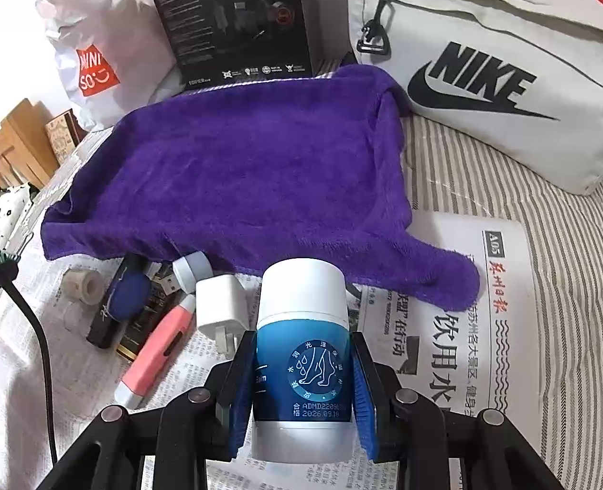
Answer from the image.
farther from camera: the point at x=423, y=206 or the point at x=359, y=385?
point at x=423, y=206
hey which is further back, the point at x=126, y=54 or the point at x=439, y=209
point at x=126, y=54
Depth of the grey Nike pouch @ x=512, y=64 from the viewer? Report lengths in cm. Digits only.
15.9
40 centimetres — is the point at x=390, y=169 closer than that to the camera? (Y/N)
Y.
